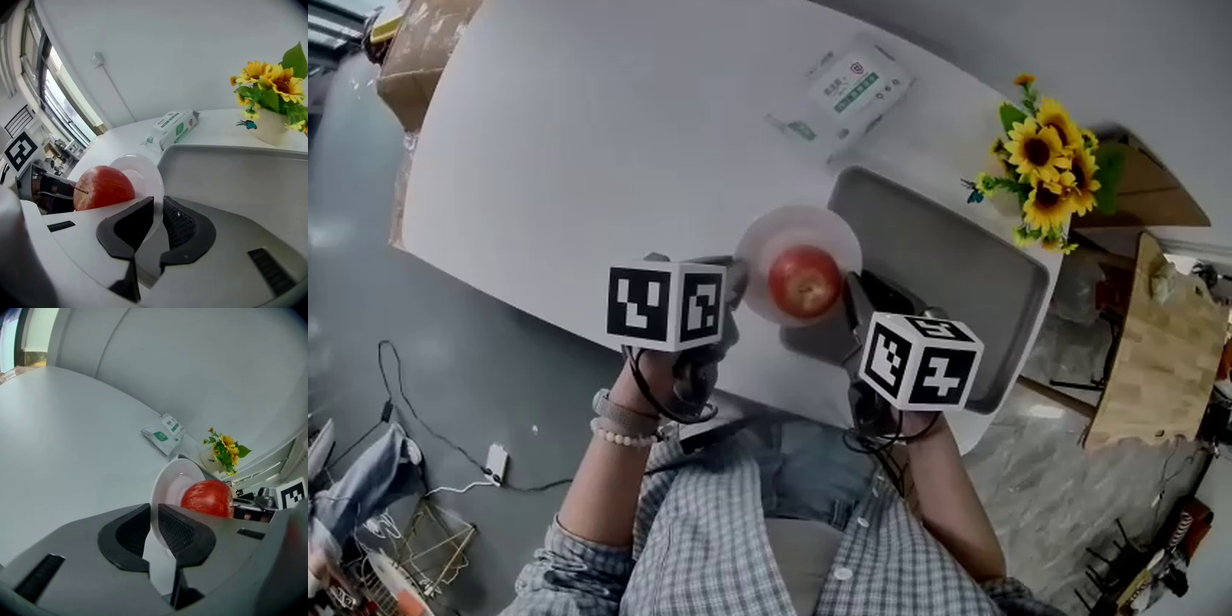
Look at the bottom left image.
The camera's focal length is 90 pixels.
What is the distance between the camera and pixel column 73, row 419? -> ~15.6 centimeters
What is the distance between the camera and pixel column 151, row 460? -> ~23.2 centimeters
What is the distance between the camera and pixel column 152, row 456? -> ~24.1 centimeters
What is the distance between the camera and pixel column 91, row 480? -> ~13.5 centimeters
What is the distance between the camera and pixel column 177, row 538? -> ~7.3 centimeters
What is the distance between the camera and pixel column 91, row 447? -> ~15.9 centimeters
